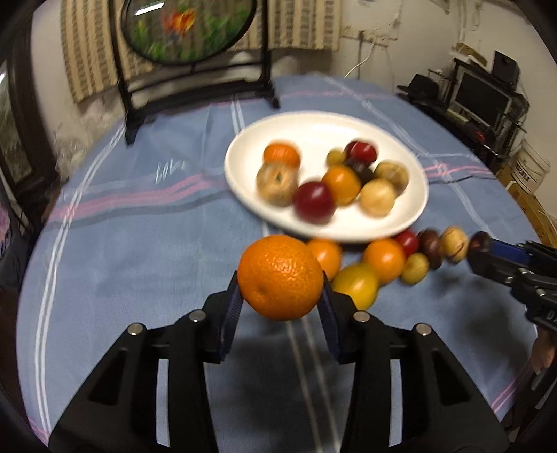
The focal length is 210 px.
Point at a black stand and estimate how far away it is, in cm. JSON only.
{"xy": [260, 89], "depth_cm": 44.1}
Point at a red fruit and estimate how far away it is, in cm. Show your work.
Pixel: (312, 200)
Opposite edges: (306, 182), (321, 223)
Apparent size = sqrt((321 - 306)^2 + (223 - 182)^2) = 44 px
True size: about 4.0 cm
Depth = focal length * true size / apparent size = 210 * 4.0 / 44 = 19.1 cm
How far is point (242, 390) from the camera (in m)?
0.117
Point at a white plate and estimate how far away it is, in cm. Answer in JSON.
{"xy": [316, 132], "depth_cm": 31.9}
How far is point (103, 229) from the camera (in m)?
0.204
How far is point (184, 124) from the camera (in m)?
0.375
